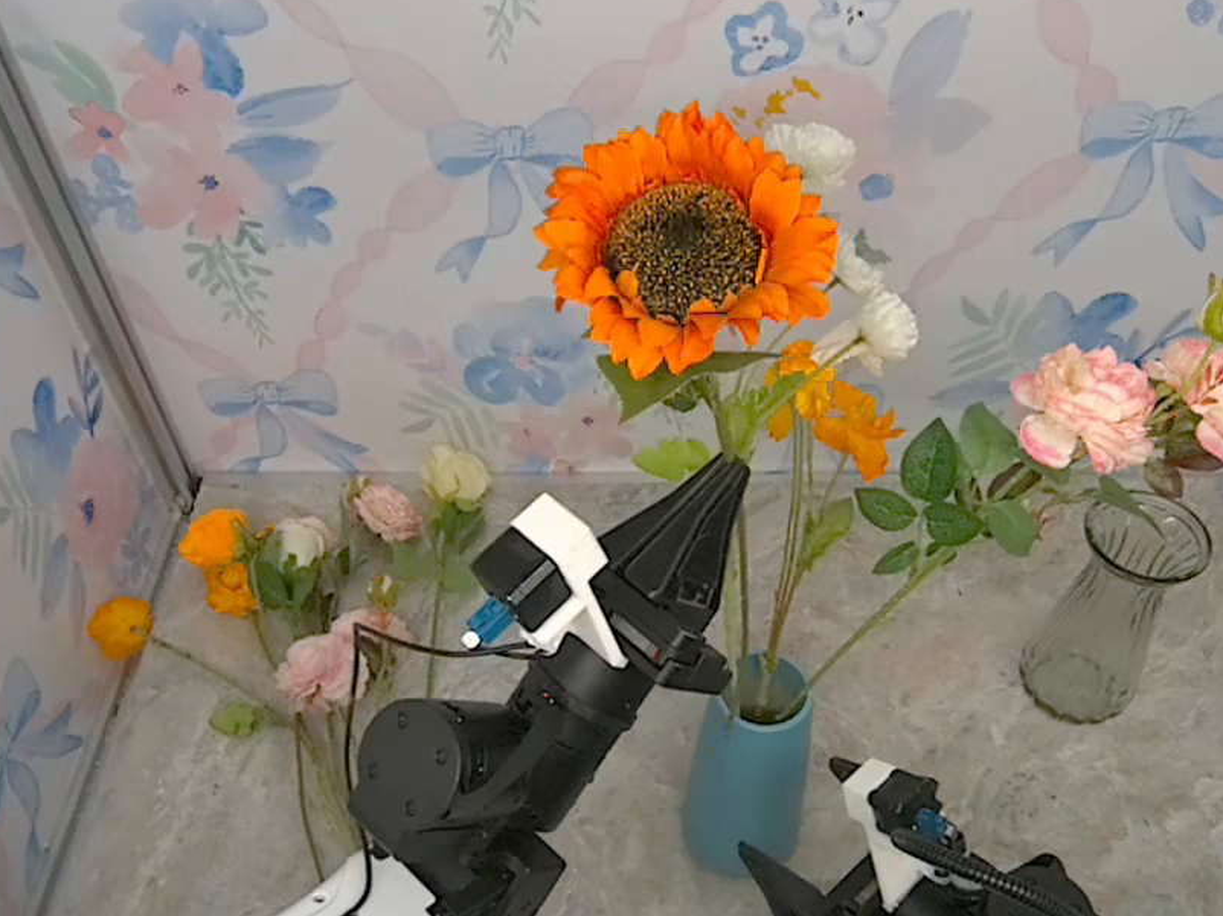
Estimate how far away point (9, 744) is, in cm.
95.6
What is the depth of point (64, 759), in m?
1.061
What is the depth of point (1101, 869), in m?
0.956
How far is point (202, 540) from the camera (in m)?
1.118
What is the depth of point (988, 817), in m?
0.988
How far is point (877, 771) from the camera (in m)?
0.685
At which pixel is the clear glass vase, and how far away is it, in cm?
(1081, 657), 106.5 cm
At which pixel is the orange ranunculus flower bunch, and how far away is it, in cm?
(212, 537), 111.8 cm
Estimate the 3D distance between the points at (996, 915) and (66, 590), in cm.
87.2
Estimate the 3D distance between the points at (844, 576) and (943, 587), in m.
0.099
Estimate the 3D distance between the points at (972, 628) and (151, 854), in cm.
77.4
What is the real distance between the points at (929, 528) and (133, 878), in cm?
70.7
